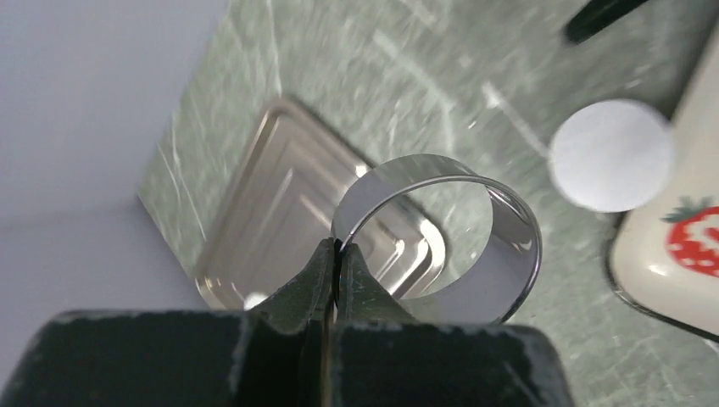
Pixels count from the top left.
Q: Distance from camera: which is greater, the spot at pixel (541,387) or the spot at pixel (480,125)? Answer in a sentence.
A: When the spot at pixel (541,387) and the spot at pixel (480,125) are compared by camera distance, the farther is the spot at pixel (480,125).
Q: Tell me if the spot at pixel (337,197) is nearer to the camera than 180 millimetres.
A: nope
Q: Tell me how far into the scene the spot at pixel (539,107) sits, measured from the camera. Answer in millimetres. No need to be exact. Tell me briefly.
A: The spot at pixel (539,107) sits 278 millimetres from the camera.
